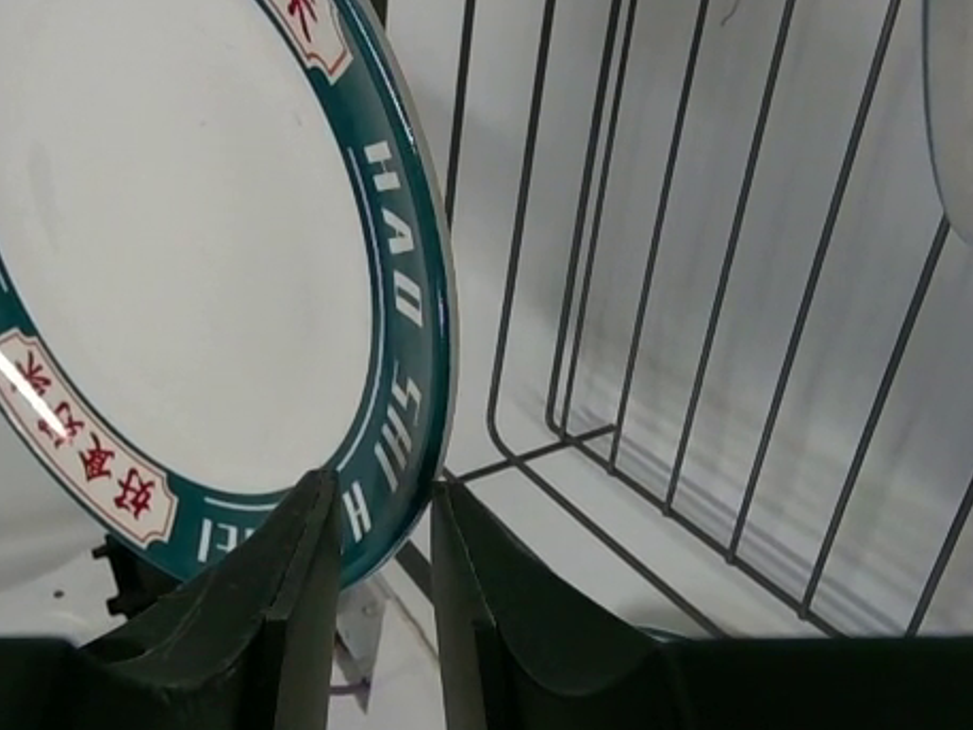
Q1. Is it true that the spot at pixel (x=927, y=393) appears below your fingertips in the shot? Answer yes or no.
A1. no

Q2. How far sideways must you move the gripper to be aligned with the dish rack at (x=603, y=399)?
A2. 3.7 in right

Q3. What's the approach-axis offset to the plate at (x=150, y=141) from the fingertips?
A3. 2.9 in

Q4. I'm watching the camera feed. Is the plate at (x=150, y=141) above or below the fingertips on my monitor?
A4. above

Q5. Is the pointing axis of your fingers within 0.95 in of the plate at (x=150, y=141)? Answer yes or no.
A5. no

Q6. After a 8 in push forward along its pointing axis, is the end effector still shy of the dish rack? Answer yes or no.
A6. no

